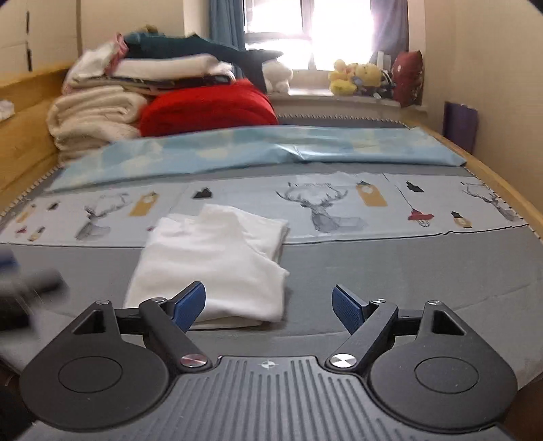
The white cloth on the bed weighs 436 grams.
Prompt: Relative to the camera, is the surface at [442, 116] nearer than the deer-print sheet seen at [322, 207]? True or false?
Response: False.

Prompt: what is distance of the pale blue sheet seen at [258, 146] to the camera
Give it in centimetres.
Response: 90.0 centimetres.

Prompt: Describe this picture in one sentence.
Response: A gripper's dark jaws reach over a bed with an animal-print grey sheet, a white piece of cloth lying on it, and pillows and fabric piled near a bright window.

Prompt: Depth reading at the folded white garment seen at [217, 261] in centimetres?
Response: 40.0 centimetres.

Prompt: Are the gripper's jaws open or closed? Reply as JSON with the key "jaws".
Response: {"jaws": "open"}

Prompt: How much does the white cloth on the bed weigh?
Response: 436 grams

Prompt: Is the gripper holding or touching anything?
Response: No, its jaws are open and empty.

